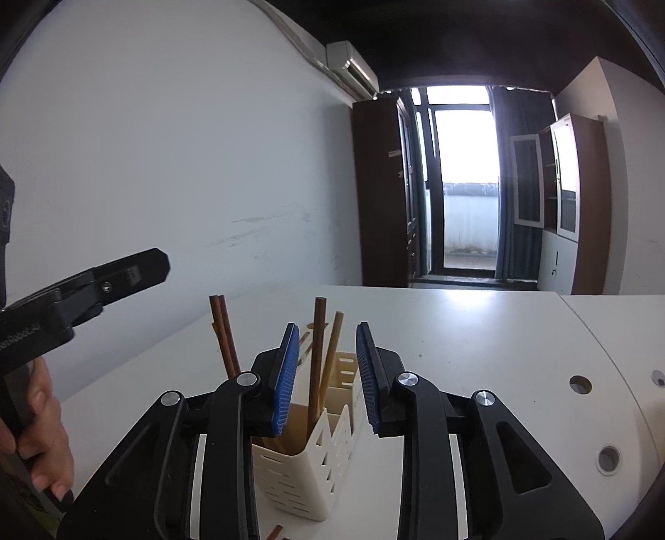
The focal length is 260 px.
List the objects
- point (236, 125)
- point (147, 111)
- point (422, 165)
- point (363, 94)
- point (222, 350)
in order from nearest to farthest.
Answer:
point (222, 350) < point (147, 111) < point (236, 125) < point (363, 94) < point (422, 165)

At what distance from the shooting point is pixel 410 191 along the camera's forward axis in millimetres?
2205

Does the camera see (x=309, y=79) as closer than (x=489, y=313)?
No

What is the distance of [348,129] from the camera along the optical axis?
6.440ft

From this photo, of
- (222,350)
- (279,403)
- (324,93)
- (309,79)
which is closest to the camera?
(279,403)

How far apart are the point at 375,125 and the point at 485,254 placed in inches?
81.33

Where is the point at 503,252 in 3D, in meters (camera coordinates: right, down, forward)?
(1.980, -0.222, 2.471)

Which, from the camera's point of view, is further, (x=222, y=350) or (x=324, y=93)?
(x=324, y=93)

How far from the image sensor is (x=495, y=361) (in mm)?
417

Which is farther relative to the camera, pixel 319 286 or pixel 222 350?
pixel 319 286

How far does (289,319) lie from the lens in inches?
27.93

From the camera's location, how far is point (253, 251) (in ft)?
3.566

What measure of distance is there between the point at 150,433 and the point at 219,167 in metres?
1.007

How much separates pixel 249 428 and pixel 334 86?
7.389ft

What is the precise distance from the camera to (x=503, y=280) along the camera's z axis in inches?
99.38

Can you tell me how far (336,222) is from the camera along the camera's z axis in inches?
72.25

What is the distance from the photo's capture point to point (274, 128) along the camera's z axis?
112.8 centimetres

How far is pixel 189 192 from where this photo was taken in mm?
758

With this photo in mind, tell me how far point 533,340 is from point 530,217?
8.200 ft

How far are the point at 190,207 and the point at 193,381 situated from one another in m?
0.591

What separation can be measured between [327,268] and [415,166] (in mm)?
1771

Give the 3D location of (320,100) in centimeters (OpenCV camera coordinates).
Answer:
(-8.6, -120.5, 150.8)

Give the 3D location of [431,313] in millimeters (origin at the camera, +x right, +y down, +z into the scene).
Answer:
(271, 113, 657)
